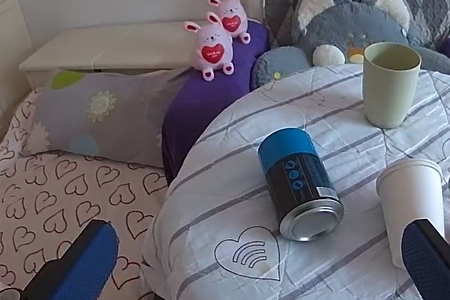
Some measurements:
Checking the grey plush cushion at (111,116) against the paper cup at (409,188), the one with less depth is the paper cup.
The span of the can from edge to edge is 6.0cm.
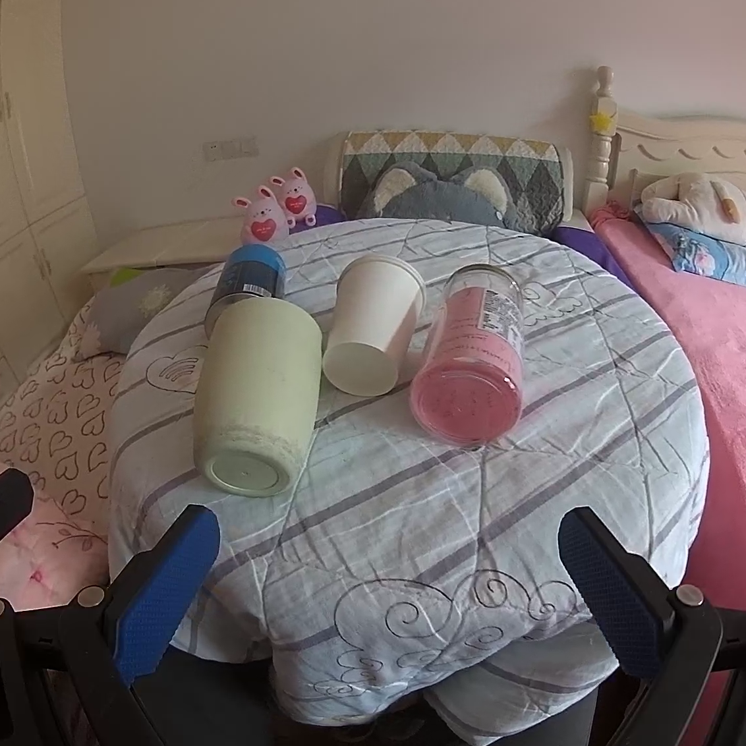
Checking the white paper cup at (381,293) against the jar at (465,394), the one with less depth is the jar.
The span of the white paper cup at (381,293) from edge to edge is 5.7cm.
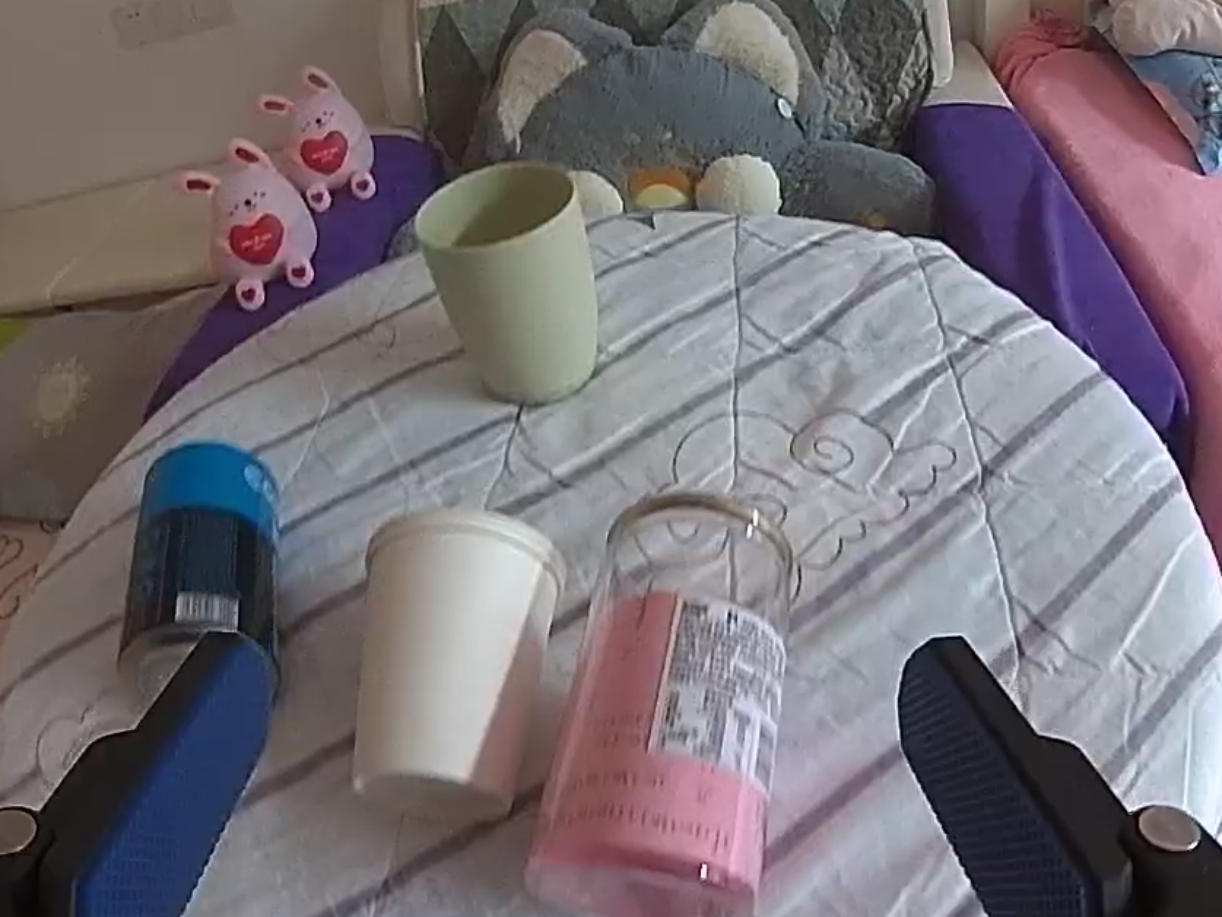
Checking the pale green cup at (519,256) against the grey cat plush, the one with less depth is the pale green cup.
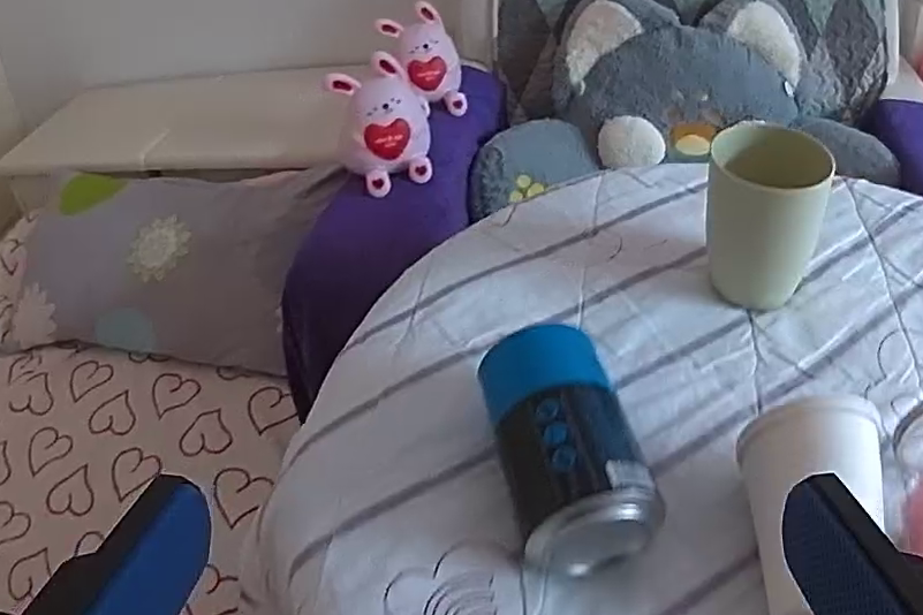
Checking the paper cup at (830,433) against the grey plush cushion at (171,266), the one with less depth is the paper cup.
